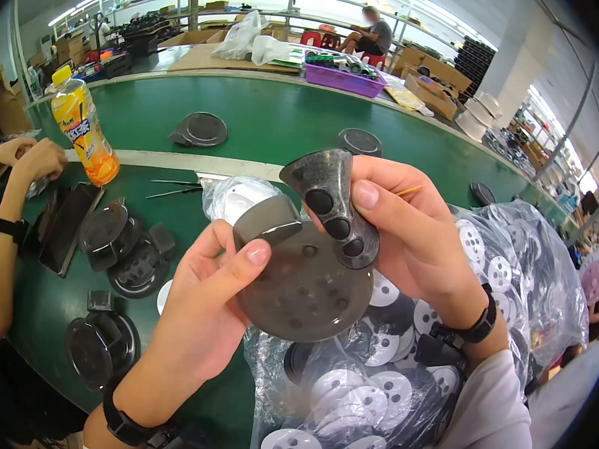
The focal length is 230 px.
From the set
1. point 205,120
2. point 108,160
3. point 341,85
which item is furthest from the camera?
point 341,85

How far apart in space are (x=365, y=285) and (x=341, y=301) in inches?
0.77

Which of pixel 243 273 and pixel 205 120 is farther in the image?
pixel 205 120

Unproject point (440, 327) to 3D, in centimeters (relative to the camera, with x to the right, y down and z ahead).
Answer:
(15.4, 11.1, 19.7)

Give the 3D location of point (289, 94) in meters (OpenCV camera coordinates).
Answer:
(-0.029, -0.429, 0.678)

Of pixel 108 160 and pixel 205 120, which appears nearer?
pixel 108 160

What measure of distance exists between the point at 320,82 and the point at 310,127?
189 mm

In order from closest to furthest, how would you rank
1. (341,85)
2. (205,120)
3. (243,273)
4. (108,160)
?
(243,273), (108,160), (205,120), (341,85)

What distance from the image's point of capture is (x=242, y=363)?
198 mm

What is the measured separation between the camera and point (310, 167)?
0.268 feet

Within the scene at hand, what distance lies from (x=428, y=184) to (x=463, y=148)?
1.032m

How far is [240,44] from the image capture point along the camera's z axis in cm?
61.6

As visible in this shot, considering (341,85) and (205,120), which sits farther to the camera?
(341,85)

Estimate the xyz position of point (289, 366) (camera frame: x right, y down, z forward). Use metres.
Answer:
(-0.008, 0.151, 0.212)

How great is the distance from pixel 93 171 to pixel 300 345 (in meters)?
0.391

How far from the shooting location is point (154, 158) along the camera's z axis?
33.3 cm

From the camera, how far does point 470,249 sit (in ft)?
0.953

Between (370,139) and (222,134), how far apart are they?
0.292 metres

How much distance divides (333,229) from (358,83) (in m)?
0.674

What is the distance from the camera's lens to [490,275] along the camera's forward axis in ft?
0.890

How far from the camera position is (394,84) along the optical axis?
0.722 meters

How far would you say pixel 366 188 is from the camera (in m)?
0.104

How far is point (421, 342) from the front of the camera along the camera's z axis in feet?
0.630
